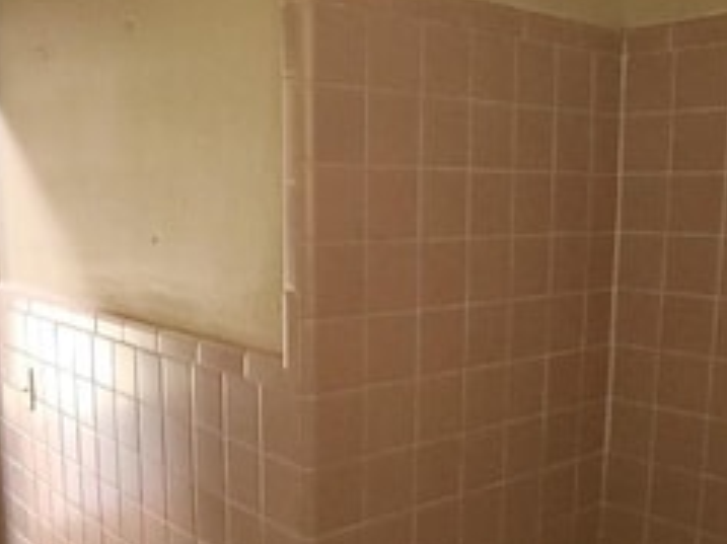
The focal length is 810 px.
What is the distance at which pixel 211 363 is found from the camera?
1.33 m

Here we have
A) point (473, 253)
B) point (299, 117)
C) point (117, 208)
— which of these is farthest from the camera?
point (117, 208)

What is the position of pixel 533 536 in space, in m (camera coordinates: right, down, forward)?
(0.32, 0.51, 1.50)

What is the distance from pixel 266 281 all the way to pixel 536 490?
0.67 meters

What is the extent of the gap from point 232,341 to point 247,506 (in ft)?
0.88

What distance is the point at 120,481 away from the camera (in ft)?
5.34

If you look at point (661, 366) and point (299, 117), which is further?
point (661, 366)

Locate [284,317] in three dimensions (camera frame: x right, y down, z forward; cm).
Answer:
(-12, 7, 120)

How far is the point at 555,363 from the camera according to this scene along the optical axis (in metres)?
1.52

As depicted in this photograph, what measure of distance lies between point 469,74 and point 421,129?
0.44 feet

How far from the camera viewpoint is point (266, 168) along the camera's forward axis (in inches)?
48.2

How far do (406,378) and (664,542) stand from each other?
2.25 ft

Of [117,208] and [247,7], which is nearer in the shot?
[247,7]

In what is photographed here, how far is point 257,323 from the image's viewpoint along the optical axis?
127 centimetres

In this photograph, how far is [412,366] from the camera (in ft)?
4.21

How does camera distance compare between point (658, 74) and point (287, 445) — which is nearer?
point (287, 445)

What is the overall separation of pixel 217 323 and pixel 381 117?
1.41 feet

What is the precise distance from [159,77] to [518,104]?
621 millimetres

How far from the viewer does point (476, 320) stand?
1.37 m

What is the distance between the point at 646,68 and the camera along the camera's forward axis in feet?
5.13

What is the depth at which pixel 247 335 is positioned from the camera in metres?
1.28

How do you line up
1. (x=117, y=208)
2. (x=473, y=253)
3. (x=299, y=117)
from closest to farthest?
(x=299, y=117) < (x=473, y=253) < (x=117, y=208)

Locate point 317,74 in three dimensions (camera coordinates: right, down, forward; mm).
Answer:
(-64, -263, 1150)
